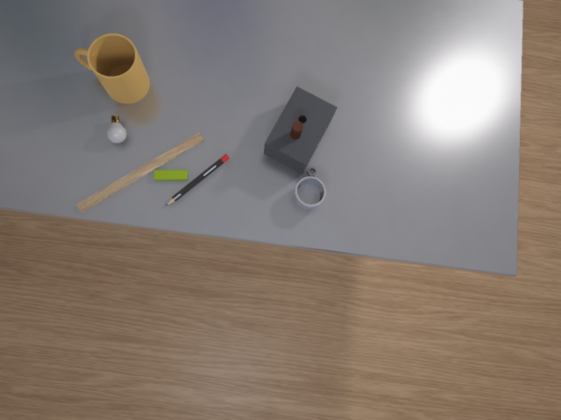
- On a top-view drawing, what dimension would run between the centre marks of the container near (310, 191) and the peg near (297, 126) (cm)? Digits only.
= 9.6
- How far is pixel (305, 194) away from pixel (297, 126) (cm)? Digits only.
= 13.3
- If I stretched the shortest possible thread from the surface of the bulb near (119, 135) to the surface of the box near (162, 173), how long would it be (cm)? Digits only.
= 7.3
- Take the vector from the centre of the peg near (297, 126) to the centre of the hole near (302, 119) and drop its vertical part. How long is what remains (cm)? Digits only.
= 3.0
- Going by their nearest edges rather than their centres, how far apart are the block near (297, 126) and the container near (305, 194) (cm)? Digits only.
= 1.4
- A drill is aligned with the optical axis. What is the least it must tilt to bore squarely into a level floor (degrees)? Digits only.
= 12
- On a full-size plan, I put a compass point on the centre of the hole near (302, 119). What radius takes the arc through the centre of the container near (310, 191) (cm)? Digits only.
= 12.0
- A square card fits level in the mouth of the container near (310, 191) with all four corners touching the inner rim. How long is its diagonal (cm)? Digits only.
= 4.6
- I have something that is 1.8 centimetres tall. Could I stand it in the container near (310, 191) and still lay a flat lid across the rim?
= yes
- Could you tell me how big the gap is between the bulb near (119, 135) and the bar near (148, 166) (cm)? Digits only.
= 5.3
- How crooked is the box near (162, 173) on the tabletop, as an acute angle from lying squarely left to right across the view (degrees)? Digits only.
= 1
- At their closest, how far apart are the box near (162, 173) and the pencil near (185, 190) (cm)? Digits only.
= 0.6
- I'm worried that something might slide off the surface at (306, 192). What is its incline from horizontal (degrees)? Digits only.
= 0
